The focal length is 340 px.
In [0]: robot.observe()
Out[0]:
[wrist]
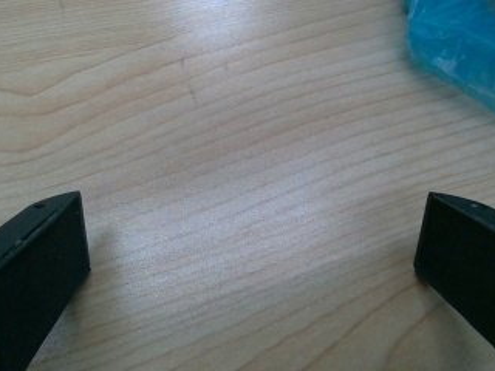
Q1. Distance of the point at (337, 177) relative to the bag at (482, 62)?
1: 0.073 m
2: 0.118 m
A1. 1: 0.073 m

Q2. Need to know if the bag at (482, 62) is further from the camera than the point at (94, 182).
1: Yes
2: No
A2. 1: Yes

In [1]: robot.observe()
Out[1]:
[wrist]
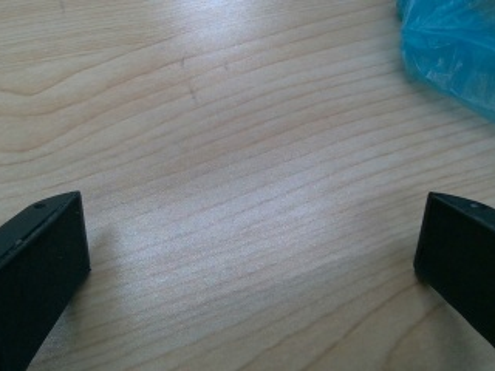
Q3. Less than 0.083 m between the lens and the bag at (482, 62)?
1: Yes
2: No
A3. 2: No

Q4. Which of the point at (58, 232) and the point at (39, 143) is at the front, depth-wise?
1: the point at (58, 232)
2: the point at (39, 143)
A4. 1: the point at (58, 232)

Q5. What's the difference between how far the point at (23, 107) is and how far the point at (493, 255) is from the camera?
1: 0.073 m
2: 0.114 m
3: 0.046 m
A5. 3: 0.046 m

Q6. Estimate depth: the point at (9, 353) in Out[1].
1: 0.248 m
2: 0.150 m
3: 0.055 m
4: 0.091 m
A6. 3: 0.055 m

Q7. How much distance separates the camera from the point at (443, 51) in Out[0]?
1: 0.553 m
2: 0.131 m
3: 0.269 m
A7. 2: 0.131 m

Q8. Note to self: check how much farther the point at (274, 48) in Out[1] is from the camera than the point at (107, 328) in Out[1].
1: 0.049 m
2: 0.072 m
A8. 1: 0.049 m

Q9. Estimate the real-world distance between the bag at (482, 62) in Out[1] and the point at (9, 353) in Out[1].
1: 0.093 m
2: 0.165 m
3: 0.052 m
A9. 2: 0.165 m

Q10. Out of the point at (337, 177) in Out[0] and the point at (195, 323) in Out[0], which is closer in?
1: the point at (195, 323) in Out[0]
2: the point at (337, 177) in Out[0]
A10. 1: the point at (195, 323) in Out[0]

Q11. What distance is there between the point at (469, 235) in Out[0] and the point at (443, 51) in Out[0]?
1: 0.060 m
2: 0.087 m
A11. 2: 0.087 m

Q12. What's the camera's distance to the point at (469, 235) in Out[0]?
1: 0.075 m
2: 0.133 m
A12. 1: 0.075 m

